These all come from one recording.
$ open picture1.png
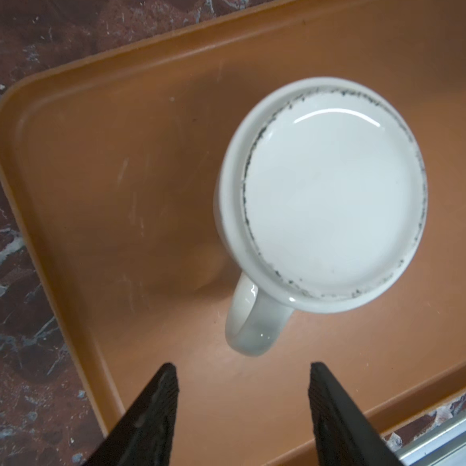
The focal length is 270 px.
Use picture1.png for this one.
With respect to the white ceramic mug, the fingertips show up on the left side of the frame.
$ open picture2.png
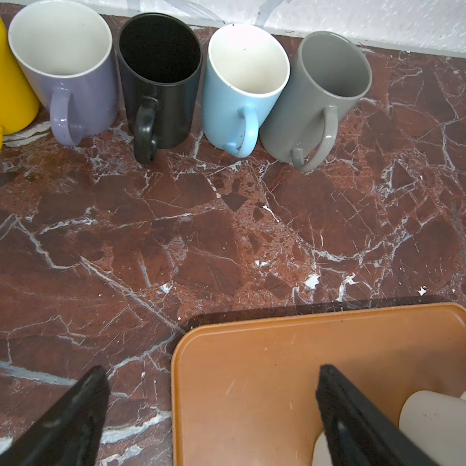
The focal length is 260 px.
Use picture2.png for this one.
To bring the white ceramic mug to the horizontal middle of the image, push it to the left.
